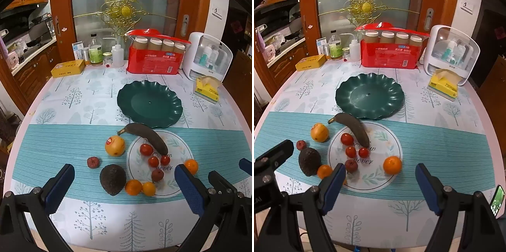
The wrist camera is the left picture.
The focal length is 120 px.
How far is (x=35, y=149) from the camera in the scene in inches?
12.20

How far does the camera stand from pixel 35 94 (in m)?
1.19

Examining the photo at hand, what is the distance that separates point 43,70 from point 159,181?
1.89 m

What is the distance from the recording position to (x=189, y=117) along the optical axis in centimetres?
41.1

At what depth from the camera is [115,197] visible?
0.25 meters

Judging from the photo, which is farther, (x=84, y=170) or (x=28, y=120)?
(x=28, y=120)

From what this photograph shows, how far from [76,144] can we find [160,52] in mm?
514

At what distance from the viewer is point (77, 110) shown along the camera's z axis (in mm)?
411

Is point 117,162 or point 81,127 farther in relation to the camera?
point 81,127

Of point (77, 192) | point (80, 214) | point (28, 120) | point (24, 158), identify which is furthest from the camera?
point (28, 120)

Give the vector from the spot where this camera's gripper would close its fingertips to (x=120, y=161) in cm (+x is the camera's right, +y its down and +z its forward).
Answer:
(-1.2, 5.3, 18.1)

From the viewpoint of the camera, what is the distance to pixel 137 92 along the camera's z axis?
18.25 inches

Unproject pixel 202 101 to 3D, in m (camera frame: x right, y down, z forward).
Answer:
(0.361, -0.118, 0.473)

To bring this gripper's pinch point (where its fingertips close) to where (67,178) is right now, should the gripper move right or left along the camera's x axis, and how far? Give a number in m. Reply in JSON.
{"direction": "left", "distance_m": 0.050}

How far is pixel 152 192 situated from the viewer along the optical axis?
0.24 m

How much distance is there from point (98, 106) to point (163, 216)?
0.41 m

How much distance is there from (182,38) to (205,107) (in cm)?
46.9

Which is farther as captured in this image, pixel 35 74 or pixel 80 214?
pixel 35 74

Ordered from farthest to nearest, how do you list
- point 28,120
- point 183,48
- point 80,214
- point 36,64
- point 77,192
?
point 36,64 > point 183,48 > point 28,120 > point 77,192 > point 80,214

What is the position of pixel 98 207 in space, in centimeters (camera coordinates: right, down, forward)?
(-6.4, 19.8, 23.4)

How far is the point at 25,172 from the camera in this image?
10.19 inches

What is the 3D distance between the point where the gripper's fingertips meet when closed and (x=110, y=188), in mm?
137

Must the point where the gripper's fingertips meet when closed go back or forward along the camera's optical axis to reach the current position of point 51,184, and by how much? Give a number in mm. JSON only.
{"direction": "back", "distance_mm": 58}

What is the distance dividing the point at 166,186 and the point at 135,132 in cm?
17.6

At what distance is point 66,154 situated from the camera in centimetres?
31.1

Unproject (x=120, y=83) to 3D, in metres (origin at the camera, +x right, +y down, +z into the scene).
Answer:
(-0.022, -0.192, 0.512)

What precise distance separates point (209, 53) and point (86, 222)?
0.92 meters
